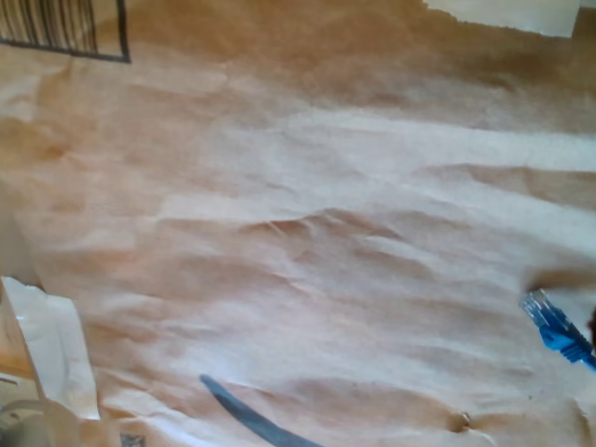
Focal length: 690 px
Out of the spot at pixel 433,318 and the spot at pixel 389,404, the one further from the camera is the spot at pixel 389,404.
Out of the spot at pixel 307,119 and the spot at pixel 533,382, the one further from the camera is the spot at pixel 533,382.
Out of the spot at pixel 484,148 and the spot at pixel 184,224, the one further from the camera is the spot at pixel 184,224.
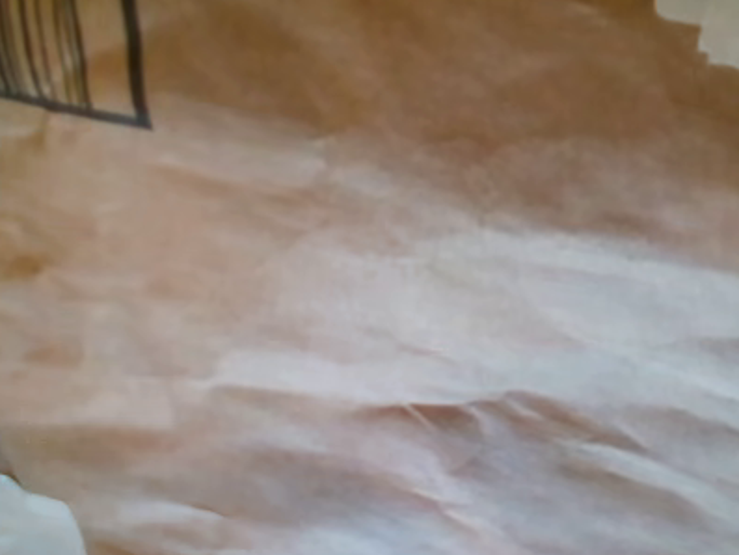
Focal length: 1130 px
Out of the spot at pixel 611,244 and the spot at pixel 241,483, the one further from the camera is the spot at pixel 241,483.
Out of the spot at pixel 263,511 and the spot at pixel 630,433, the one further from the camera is the spot at pixel 263,511.
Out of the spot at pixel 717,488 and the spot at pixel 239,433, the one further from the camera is the spot at pixel 239,433.
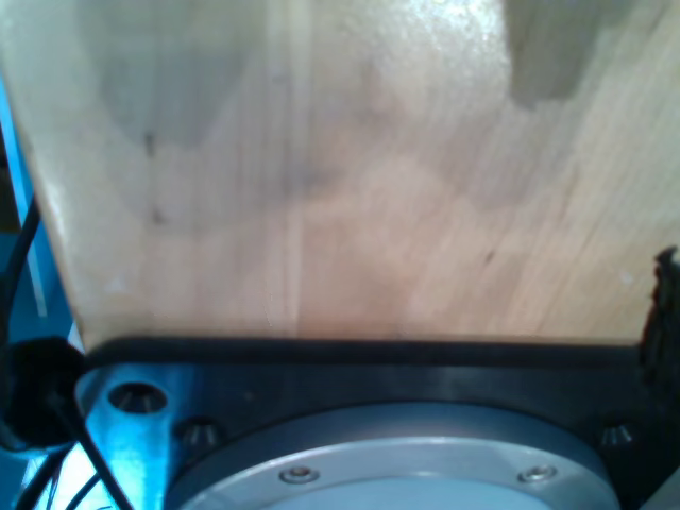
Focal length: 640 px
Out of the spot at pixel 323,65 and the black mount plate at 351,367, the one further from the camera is the black mount plate at 351,367.
